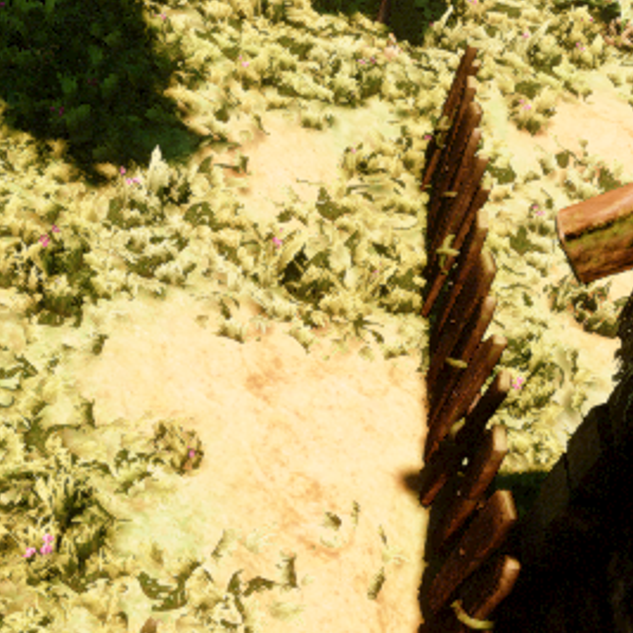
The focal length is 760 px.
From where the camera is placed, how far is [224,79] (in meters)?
8.32

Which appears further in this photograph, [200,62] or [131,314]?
[200,62]

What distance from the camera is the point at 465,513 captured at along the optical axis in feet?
15.7

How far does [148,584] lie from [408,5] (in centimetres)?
870

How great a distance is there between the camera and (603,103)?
32.2 feet

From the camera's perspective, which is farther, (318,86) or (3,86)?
(318,86)

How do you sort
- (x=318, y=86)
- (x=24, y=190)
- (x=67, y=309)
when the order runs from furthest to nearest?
(x=318, y=86)
(x=24, y=190)
(x=67, y=309)

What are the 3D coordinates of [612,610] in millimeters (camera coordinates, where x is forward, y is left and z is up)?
(3429, -1413, -1405)

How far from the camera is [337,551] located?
16.9 ft

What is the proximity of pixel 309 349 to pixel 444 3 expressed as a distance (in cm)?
666

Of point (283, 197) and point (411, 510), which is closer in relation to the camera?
point (411, 510)

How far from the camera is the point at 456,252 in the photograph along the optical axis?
6.46m

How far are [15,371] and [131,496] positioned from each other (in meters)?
1.26

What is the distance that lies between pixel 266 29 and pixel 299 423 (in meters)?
5.20

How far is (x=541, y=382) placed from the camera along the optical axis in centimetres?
672

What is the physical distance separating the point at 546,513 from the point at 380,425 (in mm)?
2357

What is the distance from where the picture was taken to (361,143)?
27.3 feet

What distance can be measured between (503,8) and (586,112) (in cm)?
234

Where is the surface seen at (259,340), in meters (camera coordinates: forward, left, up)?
(6.38, 0.48, -0.25)

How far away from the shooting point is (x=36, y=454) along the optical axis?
16.5 ft

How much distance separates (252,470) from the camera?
17.9 feet

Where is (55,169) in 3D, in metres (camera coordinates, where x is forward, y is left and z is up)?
(6.67, 2.18, 1.15)

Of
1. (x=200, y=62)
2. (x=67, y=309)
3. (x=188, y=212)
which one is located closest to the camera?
(x=67, y=309)
